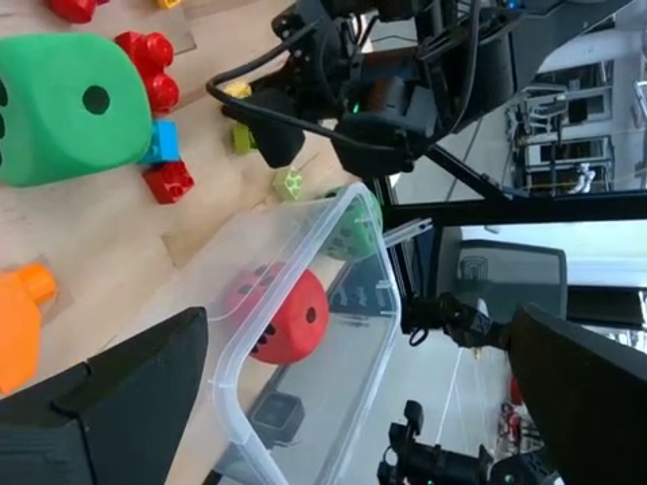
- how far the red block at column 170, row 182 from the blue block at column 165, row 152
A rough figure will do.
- 30 mm
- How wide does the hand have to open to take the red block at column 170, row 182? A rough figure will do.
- 35 mm
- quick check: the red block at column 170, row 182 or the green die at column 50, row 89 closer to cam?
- the green die
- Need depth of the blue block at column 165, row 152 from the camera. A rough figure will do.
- 356 mm
